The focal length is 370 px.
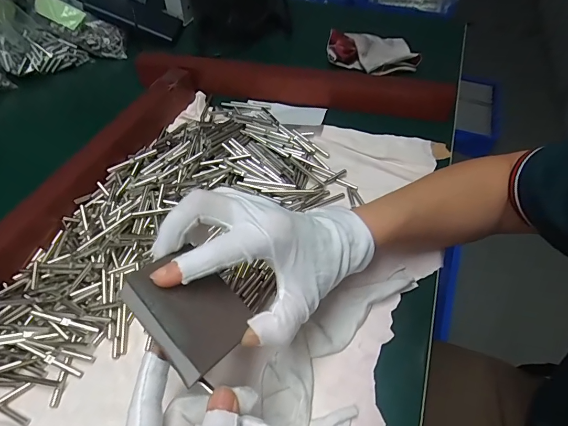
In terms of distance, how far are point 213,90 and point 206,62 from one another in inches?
1.37

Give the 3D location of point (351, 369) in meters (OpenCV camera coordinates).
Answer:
(0.051, 0.118, 0.278)

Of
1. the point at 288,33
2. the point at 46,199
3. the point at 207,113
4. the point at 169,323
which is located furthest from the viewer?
the point at 288,33

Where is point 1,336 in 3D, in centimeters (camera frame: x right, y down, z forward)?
(-21.8, 9.5, 28.7)

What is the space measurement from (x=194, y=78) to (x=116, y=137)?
140 mm

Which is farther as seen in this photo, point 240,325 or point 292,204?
point 292,204

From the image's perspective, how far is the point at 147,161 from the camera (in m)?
0.398

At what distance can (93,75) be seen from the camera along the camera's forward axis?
1.835 feet

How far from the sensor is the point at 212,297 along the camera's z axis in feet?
0.736

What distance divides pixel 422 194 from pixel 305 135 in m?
0.170

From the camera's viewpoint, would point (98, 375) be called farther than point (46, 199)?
No

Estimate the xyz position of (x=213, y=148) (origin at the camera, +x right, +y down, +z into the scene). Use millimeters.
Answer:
(-76, -69, 401)

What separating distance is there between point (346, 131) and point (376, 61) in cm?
12.5

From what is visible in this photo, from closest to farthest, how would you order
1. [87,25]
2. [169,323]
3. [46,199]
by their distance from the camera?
1. [169,323]
2. [46,199]
3. [87,25]

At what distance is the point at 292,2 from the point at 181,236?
0.490 m

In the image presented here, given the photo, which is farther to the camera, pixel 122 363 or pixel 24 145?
pixel 24 145

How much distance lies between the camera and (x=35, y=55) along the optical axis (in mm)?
513

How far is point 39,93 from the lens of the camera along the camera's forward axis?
0.533 m

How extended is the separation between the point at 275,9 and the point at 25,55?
35.8 cm

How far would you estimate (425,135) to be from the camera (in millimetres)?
432

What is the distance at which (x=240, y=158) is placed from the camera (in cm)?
39.2

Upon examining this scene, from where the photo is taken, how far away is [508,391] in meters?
0.464

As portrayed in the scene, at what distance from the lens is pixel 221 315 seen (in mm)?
220
